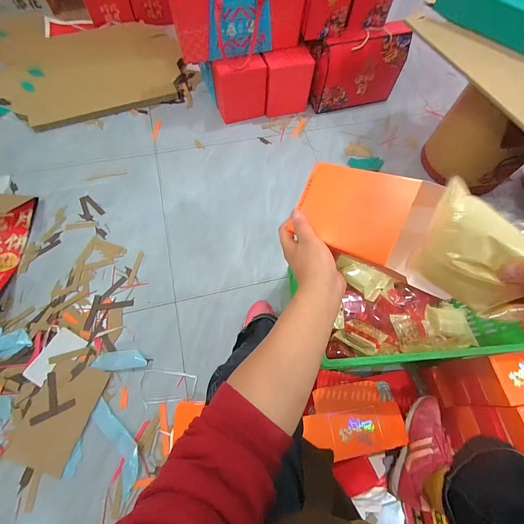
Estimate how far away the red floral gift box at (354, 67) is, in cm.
111.5
